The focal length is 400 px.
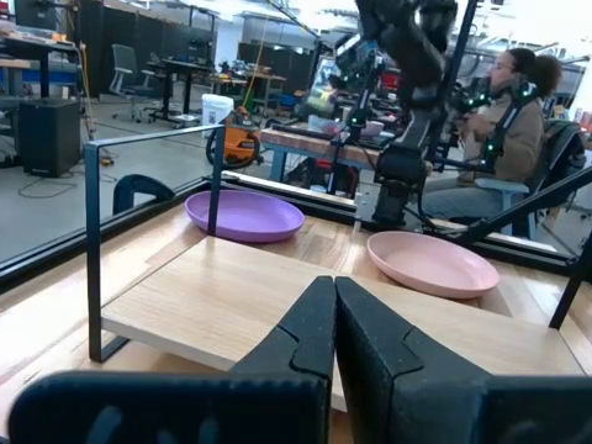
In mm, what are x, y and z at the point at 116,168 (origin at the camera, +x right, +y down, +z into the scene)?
(-1533, -458, 3426)

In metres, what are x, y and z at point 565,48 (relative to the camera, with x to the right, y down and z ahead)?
(2.719, -1.748, 3.962)

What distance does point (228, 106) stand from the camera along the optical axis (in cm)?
465.6

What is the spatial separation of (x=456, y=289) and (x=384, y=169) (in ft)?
0.88

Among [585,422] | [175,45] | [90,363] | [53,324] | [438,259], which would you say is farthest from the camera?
[175,45]

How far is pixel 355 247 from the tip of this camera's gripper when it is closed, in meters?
0.56

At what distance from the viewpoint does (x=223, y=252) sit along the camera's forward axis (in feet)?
1.52

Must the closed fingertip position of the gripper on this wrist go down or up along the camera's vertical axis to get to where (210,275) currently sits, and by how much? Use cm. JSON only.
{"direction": "down", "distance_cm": 3.4}

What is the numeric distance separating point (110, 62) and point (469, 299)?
17.351 ft

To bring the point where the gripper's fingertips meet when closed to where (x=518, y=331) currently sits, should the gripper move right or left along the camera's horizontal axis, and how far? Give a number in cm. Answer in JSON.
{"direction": "right", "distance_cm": 22.2}

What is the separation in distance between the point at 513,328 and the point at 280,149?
1443 mm

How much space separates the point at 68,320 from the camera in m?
0.37

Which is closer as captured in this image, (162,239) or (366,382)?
(366,382)

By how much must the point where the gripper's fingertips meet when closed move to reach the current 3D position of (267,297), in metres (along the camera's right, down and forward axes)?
(-0.040, 0.054, 0.278)

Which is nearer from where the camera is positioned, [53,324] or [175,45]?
[53,324]

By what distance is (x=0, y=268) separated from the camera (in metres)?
0.40

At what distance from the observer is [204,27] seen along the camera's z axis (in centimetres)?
460.4

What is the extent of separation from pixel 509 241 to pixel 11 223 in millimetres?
2607

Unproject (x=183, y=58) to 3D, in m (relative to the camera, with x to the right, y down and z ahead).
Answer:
(-1.330, -1.927, 4.725)

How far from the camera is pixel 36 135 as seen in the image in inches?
118.85

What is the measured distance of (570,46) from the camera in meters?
3.95

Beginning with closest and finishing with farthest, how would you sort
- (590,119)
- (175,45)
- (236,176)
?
(236,176) < (590,119) < (175,45)

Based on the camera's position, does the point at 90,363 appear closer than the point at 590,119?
Yes

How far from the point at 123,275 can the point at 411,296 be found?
32.7cm

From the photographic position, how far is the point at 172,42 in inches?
184.17

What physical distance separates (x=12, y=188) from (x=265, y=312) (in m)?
3.19

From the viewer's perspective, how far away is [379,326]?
0.07 metres
